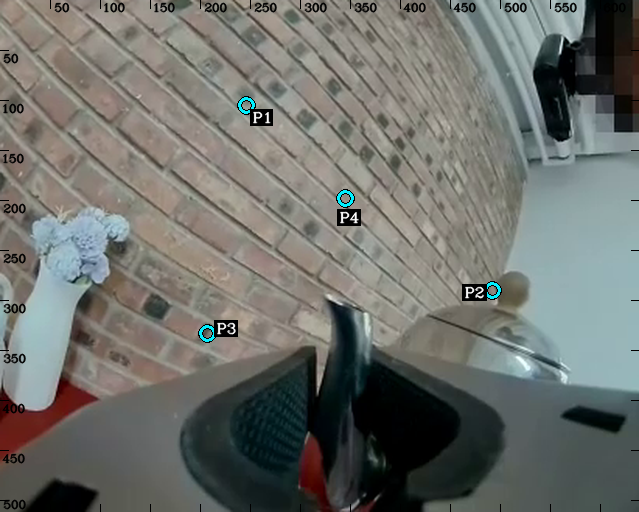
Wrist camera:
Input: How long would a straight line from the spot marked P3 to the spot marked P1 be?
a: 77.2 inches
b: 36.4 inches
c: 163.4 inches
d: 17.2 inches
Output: d
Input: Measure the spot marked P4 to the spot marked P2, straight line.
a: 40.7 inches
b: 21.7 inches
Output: a
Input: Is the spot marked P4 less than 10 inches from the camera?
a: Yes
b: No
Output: b
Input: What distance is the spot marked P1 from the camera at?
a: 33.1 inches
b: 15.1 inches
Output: b
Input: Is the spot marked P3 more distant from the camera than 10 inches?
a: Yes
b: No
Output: a
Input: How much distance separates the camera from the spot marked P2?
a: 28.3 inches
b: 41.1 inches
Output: b
